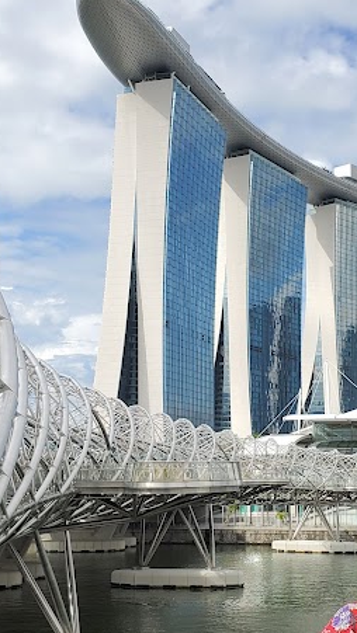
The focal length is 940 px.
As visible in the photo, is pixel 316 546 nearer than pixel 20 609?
No

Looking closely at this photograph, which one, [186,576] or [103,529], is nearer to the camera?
[186,576]

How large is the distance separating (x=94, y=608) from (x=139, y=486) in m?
5.11

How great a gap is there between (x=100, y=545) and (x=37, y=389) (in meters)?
30.1

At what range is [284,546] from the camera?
173 feet

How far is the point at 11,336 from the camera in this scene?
17385mm

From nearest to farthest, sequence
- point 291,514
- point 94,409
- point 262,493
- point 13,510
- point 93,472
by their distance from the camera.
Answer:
point 13,510
point 93,472
point 94,409
point 262,493
point 291,514

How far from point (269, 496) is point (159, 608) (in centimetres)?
2269

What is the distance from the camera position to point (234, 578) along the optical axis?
36308 millimetres

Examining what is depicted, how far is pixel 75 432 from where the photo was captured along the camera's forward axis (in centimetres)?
3069

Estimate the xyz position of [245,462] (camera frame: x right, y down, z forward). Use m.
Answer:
(3.58, 7.84, 49.82)

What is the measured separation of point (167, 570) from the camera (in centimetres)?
3831

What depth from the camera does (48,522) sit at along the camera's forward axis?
84.1 feet

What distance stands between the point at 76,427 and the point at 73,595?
10.6m

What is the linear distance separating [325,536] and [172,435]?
18.1 m

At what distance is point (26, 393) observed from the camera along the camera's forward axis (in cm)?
1928

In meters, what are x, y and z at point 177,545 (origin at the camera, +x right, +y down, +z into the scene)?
(-0.04, 14.25, 57.84)

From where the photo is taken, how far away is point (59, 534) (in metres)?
54.7

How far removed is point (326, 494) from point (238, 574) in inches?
778

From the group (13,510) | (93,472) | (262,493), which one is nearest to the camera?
(13,510)

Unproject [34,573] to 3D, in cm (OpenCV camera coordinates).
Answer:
(-646, 1157, 4217)

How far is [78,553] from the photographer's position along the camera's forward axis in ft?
176

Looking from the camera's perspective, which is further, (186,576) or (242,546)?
(242,546)
